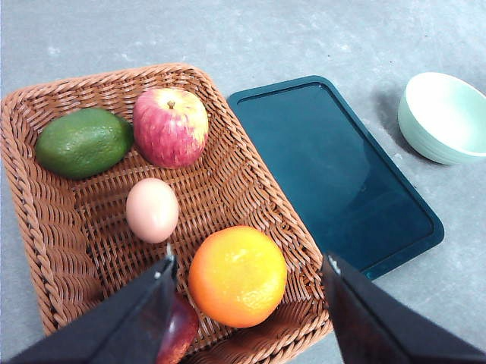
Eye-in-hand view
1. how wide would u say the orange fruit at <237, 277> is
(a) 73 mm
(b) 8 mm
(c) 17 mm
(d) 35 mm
a
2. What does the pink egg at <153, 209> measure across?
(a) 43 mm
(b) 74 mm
a
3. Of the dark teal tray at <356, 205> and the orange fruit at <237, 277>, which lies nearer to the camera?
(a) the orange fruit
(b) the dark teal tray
a
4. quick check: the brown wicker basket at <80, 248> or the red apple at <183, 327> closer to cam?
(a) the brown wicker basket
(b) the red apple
b
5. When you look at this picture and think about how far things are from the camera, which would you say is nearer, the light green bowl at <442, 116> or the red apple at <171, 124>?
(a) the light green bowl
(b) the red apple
b
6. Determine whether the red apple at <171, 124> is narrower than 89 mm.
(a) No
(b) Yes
b
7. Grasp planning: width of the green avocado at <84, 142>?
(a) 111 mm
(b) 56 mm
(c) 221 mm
b
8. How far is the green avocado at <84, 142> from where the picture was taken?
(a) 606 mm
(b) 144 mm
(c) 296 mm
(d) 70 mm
c
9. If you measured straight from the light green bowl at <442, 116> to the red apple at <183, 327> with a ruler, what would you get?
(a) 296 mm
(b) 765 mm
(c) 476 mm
c
